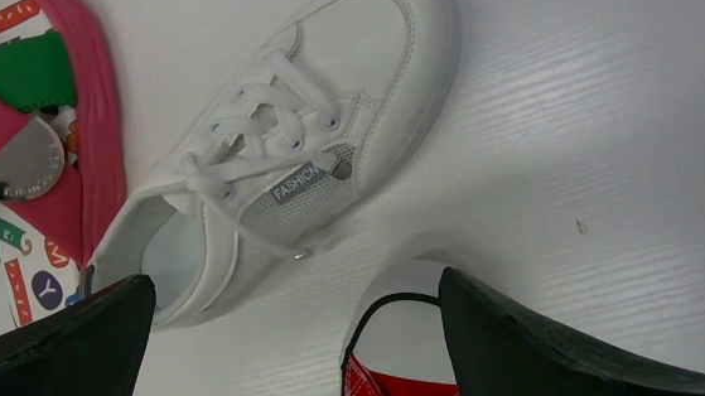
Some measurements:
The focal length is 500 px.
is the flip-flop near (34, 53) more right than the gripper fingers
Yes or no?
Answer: No
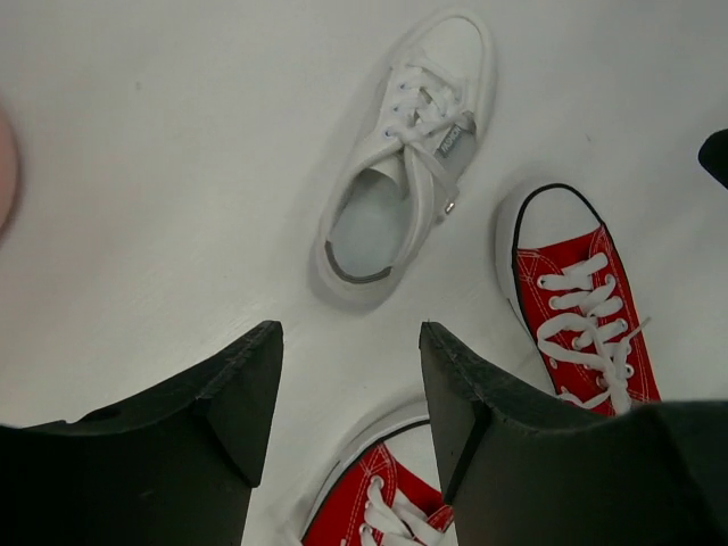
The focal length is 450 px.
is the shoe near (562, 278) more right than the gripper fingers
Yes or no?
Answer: Yes
